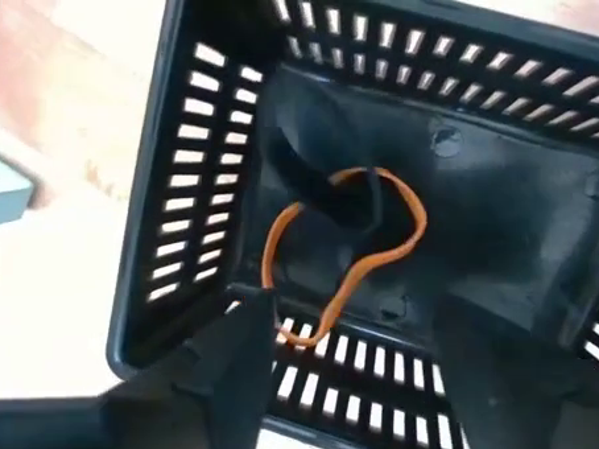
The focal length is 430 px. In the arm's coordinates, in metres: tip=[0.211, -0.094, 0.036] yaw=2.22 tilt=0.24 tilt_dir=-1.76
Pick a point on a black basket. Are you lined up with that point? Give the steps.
Black basket: at (554, 132)
Going straight down, the gripper lands at: (367, 264)
Gap right in the picture ≈ 0.057 m
Gap up in the picture ≈ 0.046 m
Picture right, in the arm's axes = (cos(yaw), sin(yaw)) = (cos(2.22), sin(2.22)) = (-0.605, 0.797)
Picture up, in the arm's axes = (-sin(yaw), cos(yaw)) = (-0.797, -0.605)
Move = gap right × picture right + gap up × picture up = 0.057 × (-0.605, 0.797) + 0.046 × (-0.797, -0.605) = (-0.071, 0.018) m
Target = tip + move = (0.211, -0.094) + (-0.071, 0.018) = (0.140, -0.076) m
Length of the move = √((-0.071)² + 0.018²) = 0.073 m
Lined up (within 0.02 m)? 0.073 ≥ 0.02, so no
